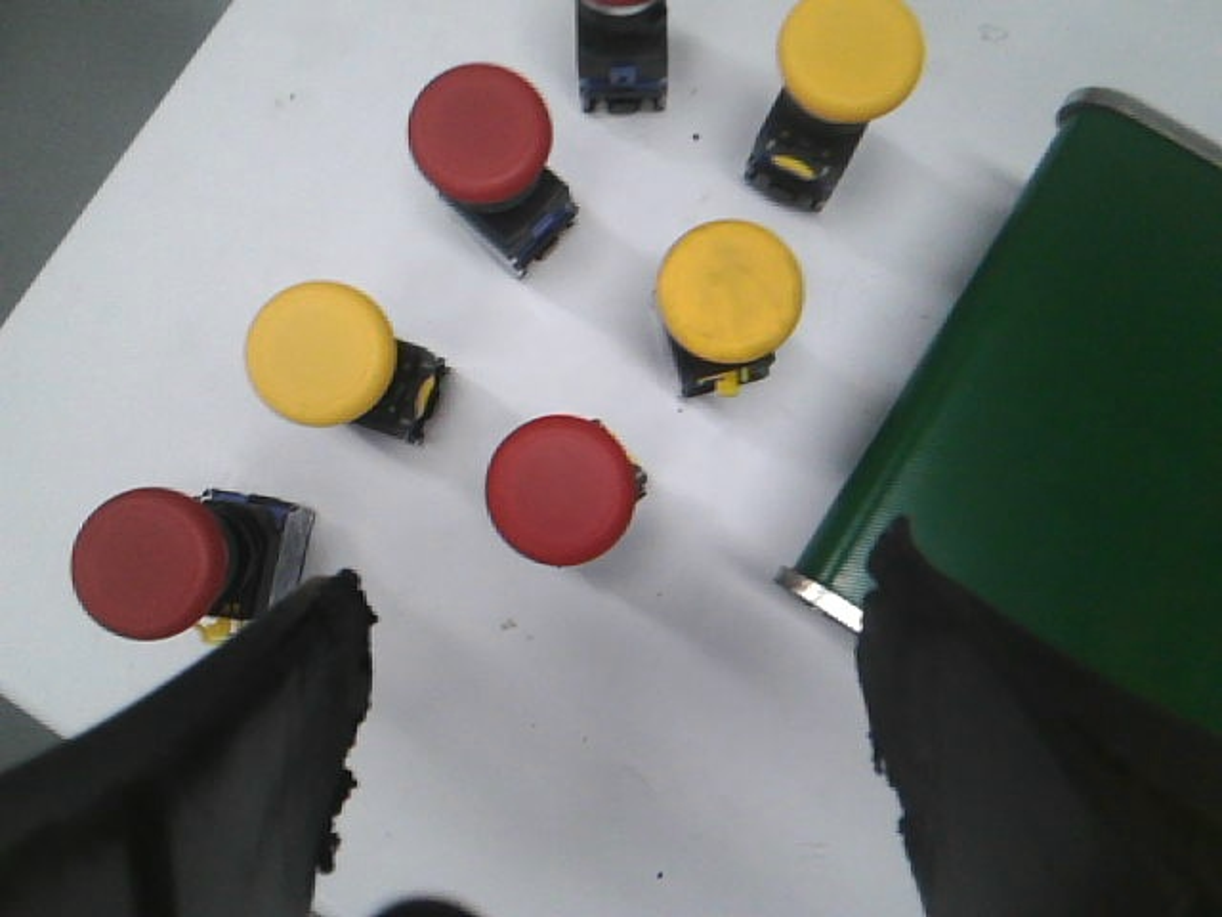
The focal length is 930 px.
Operator: After mirroring the image top-to-bottom, is the red button at (149, 553) on the right or left side?
Robot: left
Operator: Pulling a blind down over this picture from the top, which disappears first: the yellow button at (319, 342) or the red button at (149, 553)?
Robot: the yellow button
